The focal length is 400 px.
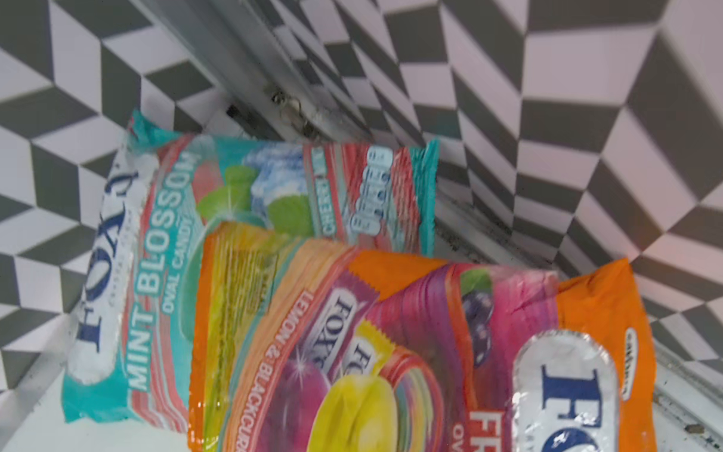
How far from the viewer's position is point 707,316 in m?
0.122

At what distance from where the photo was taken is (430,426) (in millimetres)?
109

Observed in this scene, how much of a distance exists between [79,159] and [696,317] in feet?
0.969

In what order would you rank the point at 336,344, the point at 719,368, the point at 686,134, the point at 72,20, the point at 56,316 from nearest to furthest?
the point at 686,134 → the point at 336,344 → the point at 719,368 → the point at 72,20 → the point at 56,316

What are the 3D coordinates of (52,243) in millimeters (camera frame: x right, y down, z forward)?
(-174, 12, 249)

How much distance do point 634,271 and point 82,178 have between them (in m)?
0.276

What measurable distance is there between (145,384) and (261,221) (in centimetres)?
8.1

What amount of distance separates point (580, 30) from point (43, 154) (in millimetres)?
246

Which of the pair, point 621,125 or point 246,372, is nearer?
point 621,125

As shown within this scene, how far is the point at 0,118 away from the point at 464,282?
0.720 feet

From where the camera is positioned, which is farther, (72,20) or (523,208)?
(72,20)

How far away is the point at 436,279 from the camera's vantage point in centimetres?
12.7

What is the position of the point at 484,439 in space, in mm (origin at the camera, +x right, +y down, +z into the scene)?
(36, 59, 107)

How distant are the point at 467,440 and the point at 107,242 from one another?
183 millimetres

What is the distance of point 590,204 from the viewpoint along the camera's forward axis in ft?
0.415

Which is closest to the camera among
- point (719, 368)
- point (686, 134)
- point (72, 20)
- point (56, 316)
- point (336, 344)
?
point (686, 134)

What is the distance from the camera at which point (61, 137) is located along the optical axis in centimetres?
22.8

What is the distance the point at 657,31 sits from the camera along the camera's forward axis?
7.5cm

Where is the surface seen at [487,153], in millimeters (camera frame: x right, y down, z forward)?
(48, -24, 149)

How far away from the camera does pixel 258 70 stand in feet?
0.858

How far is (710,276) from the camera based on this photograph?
0.358 feet

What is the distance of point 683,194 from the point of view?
0.320 feet

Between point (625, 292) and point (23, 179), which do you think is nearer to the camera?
point (625, 292)
